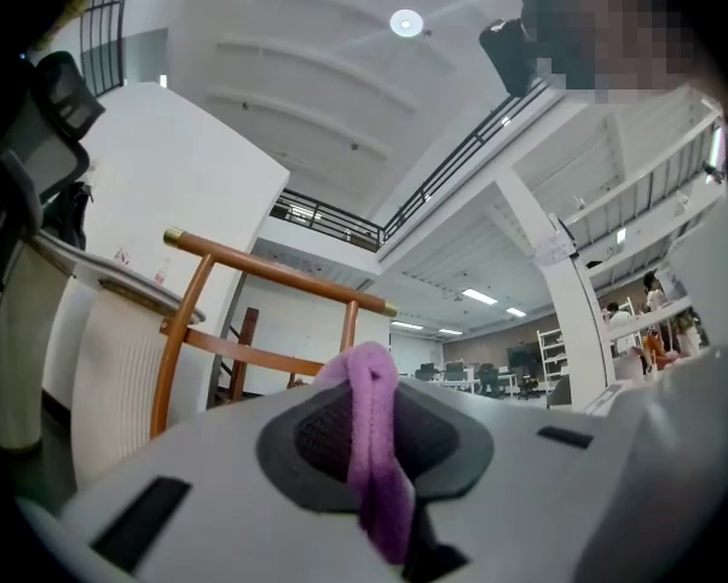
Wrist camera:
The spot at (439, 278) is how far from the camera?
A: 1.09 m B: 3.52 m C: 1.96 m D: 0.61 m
B
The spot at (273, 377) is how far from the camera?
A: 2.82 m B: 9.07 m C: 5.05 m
A
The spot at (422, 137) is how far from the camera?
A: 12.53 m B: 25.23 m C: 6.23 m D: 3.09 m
D
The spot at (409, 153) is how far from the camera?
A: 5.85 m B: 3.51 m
B
